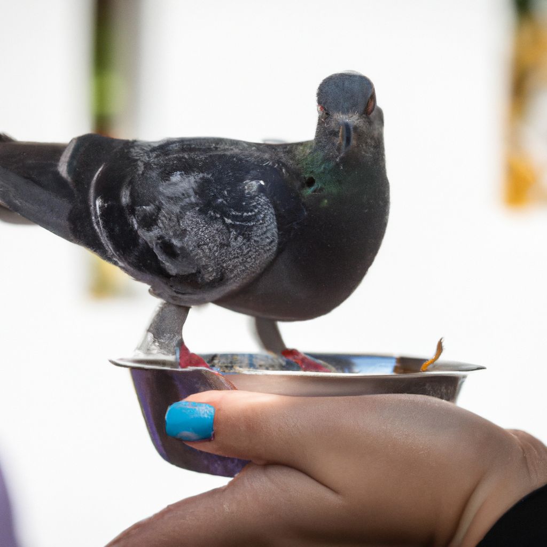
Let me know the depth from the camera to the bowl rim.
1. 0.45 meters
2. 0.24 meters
1
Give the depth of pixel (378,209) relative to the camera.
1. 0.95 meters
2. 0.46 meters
2
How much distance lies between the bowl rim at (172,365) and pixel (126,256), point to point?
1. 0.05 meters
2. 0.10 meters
1
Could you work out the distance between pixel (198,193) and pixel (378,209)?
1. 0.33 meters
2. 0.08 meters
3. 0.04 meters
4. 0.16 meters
2
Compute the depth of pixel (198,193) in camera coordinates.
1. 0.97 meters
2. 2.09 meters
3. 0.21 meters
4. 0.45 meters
4
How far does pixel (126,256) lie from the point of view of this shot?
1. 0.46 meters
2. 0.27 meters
1
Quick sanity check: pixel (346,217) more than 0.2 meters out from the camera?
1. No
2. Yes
2
